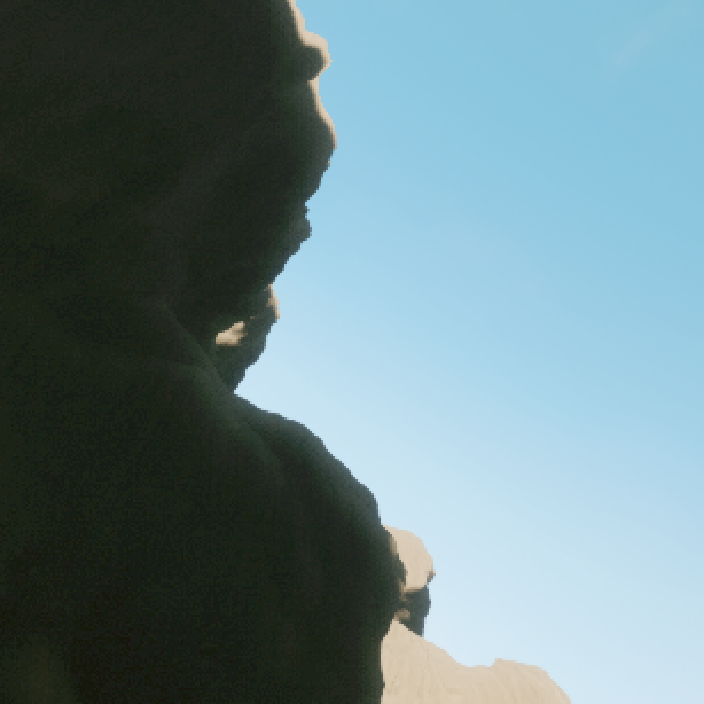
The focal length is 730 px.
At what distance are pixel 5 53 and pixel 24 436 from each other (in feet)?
52.1

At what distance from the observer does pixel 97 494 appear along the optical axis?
30634 millimetres

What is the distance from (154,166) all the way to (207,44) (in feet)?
19.8

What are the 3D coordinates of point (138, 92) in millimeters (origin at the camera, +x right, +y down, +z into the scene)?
(-9470, -11526, 30419)

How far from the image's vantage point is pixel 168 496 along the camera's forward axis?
33.2 metres

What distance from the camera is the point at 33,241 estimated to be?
3140 cm

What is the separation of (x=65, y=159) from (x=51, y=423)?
11773 millimetres

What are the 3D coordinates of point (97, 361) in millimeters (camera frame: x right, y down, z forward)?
(-11549, 466, 31985)

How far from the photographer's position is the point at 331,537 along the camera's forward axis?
128ft

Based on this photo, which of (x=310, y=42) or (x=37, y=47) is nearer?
(x=37, y=47)

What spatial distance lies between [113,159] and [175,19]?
6.81 m

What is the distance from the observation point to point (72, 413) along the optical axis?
30464mm

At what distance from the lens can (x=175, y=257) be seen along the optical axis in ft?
120

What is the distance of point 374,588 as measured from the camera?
127 feet

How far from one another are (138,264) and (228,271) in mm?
10074

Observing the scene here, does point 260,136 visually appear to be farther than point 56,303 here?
Yes

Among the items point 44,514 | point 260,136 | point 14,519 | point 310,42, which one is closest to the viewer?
point 14,519

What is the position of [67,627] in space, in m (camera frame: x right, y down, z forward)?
(-10.95, 10.42, 28.06)

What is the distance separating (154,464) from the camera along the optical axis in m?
32.7

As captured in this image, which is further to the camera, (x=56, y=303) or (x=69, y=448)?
(x=56, y=303)

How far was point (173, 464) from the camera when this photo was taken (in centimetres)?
3328

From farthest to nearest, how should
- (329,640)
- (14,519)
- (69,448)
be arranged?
(329,640), (69,448), (14,519)

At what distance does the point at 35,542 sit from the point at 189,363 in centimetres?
1267
